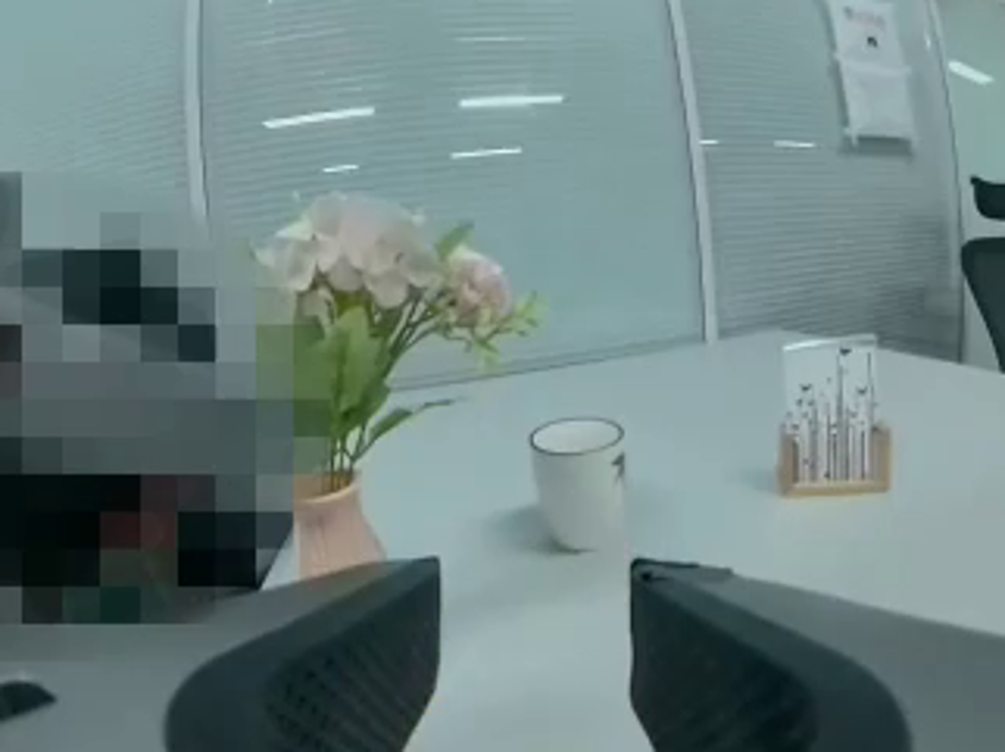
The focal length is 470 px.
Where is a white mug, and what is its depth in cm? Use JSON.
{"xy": [578, 482], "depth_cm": 35.1}
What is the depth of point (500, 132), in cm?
97.1
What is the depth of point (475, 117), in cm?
95.7
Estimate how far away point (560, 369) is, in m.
1.029
